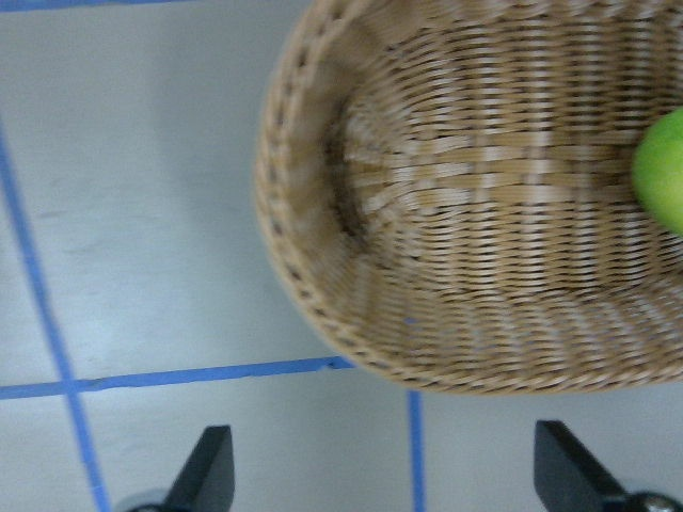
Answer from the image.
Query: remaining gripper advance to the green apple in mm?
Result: 122
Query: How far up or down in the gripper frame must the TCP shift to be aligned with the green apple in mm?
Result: up by 97
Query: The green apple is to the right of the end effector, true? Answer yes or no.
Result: Yes
